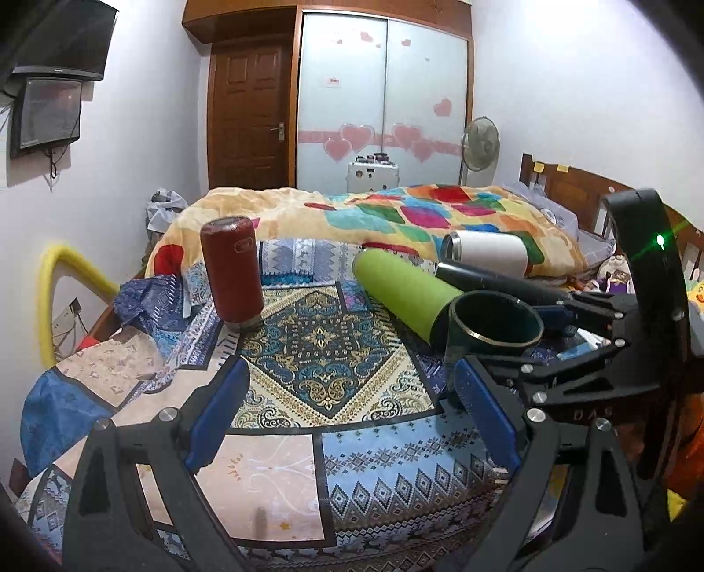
From where this photo was taken, how far away is the point at (190, 132)? A rough figure will do.
Its depth is about 1.9 m.
What depth does the camera see the point at (227, 124) at? A rough figure will do.
The depth is 2.1 m.
Which is nearest the camera out of the point at (317, 314) and the point at (218, 284)?
It looks like the point at (218, 284) is nearer.
What is the distance between the camera and the point at (291, 160)? A rough figure will do.
The point at (291, 160) sits about 1.9 m away.
Please tell me the depth of the point at (254, 156) as seen from the camera. A rough figure will do.
Somewhere near 2.4 m.
